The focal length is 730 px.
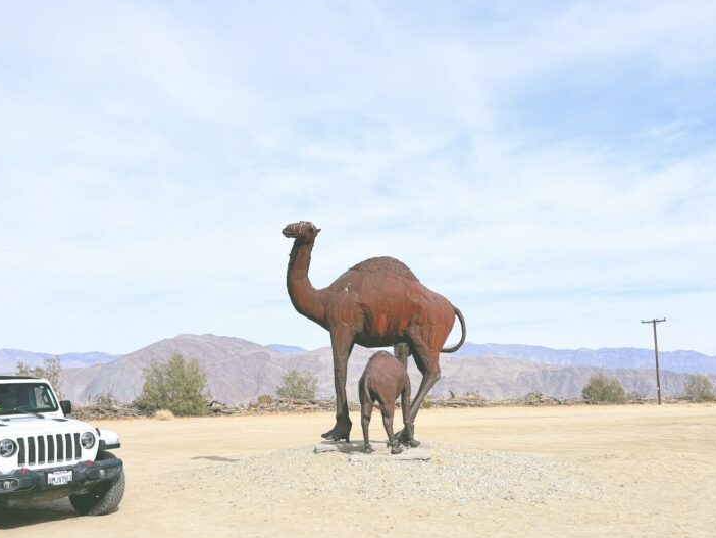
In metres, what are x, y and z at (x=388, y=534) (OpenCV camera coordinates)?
(0.40, 3.47, 9.43)

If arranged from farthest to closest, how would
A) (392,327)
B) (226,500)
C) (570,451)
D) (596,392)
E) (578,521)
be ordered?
(596,392) > (570,451) > (392,327) > (226,500) > (578,521)

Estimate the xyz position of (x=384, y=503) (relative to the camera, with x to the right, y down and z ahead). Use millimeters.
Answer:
(408, 3658, 11235)

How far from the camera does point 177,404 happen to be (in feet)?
131

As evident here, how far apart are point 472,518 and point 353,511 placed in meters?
1.77

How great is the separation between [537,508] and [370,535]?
2942 millimetres

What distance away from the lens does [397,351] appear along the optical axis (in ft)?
49.9

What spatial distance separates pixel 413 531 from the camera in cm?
959

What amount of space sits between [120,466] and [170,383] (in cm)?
3110

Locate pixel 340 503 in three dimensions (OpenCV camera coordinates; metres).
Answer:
(-0.27, 3.67, 11.29)

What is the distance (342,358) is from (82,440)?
16.9 ft

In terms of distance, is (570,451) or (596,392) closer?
(570,451)

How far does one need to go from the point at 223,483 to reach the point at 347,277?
14.9 feet

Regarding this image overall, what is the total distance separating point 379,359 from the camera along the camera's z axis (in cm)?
1399

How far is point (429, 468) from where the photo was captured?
1291 centimetres

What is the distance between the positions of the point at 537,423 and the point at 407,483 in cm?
2068

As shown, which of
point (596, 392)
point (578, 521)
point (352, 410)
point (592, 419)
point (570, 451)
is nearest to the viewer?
point (578, 521)

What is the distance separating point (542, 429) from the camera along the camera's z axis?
27.8m

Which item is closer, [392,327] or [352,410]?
[392,327]

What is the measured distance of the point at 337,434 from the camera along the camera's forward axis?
14893mm

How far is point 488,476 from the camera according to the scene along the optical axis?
12.5 m

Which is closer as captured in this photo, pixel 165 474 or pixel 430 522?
pixel 430 522

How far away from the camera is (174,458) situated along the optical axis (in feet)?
62.4
